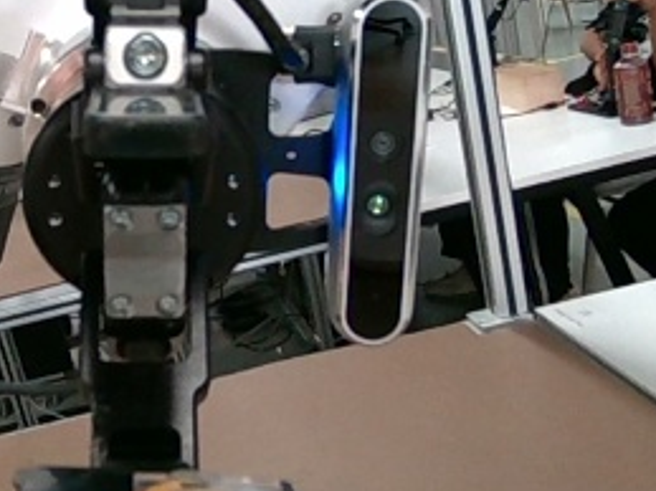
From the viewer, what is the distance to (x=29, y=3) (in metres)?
0.326

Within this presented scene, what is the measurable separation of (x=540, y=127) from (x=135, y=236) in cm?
231.0

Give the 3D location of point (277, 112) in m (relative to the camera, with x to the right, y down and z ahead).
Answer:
(-0.015, -0.038, 0.284)

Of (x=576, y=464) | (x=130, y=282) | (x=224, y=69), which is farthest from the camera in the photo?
(x=576, y=464)

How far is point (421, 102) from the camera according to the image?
29.1 cm

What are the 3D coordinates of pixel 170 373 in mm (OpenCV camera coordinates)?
(-39, 31, 240)

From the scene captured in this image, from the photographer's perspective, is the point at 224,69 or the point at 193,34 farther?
the point at 224,69

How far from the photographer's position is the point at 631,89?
2248 mm

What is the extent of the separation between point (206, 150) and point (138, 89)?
0.065 ft

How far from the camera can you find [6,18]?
1.063 feet

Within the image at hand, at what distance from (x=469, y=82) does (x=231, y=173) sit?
1002 millimetres

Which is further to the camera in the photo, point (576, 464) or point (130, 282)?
point (576, 464)

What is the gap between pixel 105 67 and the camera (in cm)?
20.9

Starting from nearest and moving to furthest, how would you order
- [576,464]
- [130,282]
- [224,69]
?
1. [130,282]
2. [224,69]
3. [576,464]

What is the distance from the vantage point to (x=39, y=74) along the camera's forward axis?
0.332 meters

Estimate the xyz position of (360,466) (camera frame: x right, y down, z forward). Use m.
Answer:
(0.029, 0.221, 1.009)

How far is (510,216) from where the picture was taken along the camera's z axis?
1269mm

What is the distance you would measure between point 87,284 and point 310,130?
85 mm

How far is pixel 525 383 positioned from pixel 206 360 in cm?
93.2

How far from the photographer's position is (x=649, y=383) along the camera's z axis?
1083 millimetres

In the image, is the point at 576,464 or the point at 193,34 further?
the point at 576,464

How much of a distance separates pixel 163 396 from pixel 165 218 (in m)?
0.050

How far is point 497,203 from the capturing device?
1260 mm
